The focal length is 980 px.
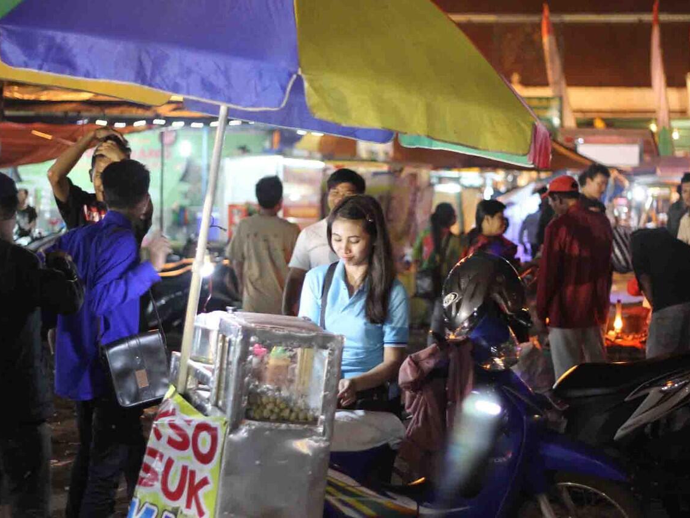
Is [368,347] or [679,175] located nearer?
[368,347]

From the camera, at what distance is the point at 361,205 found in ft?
15.4

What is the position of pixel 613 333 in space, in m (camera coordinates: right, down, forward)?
(3.07, 0.85, 11.24)

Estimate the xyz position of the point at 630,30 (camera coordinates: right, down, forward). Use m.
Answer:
(8.02, -6.42, 27.57)

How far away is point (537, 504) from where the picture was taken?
4584 millimetres

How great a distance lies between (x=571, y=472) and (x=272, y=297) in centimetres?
399

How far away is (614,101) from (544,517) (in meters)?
28.5

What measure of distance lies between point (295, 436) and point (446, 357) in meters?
1.14

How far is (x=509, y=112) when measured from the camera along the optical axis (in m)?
4.29

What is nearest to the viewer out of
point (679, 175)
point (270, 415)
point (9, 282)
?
point (270, 415)

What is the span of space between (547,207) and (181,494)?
924cm

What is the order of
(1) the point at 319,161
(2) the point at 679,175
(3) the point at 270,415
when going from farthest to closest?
(2) the point at 679,175, (1) the point at 319,161, (3) the point at 270,415

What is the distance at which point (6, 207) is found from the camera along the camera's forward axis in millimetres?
4562

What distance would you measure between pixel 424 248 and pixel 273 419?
11.6m

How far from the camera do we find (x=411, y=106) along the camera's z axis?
380cm

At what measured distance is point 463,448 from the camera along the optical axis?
4543 mm

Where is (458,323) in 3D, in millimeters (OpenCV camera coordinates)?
(525, 300, 4551)

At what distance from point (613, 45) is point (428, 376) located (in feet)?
85.2

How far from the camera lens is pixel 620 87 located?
3071cm

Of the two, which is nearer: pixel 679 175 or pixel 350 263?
pixel 350 263

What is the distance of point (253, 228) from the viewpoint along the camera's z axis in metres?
8.23

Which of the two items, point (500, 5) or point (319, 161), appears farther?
point (500, 5)

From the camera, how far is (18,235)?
12436 mm
